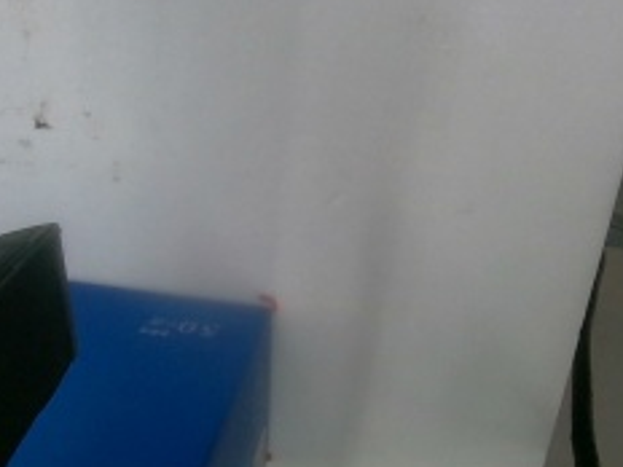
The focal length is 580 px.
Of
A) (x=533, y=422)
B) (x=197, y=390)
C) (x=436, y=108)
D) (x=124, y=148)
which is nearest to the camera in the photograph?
(x=197, y=390)

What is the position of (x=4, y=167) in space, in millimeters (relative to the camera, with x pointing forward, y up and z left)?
(275, 32, 149)

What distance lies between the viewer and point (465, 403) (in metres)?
0.288

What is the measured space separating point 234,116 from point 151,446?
0.137 meters

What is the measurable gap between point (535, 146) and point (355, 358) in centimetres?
12.9

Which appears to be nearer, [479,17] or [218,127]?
[479,17]

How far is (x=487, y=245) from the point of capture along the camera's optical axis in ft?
0.847

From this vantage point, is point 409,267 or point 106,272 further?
point 106,272

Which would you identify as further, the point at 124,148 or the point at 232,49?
the point at 124,148

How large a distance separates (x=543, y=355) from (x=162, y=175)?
0.641 ft

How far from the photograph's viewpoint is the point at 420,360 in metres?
0.283

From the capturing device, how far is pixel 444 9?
0.226 m

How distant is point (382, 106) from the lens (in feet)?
0.795

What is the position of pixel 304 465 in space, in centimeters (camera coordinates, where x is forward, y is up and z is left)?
(31.5, -12.5, 0.4)

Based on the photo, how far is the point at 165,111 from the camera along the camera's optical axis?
0.255 metres

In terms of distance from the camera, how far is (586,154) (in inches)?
9.42

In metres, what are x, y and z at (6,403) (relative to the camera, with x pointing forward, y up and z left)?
(0.076, -0.023, 0.040)

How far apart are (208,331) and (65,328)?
16.7 centimetres

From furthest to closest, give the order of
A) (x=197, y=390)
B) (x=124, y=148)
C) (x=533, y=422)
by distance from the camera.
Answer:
1. (x=533, y=422)
2. (x=124, y=148)
3. (x=197, y=390)

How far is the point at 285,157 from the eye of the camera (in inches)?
10.06

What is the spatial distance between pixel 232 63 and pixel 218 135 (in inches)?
1.26

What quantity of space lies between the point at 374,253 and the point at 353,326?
1.54 inches

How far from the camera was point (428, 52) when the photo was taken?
0.762 feet
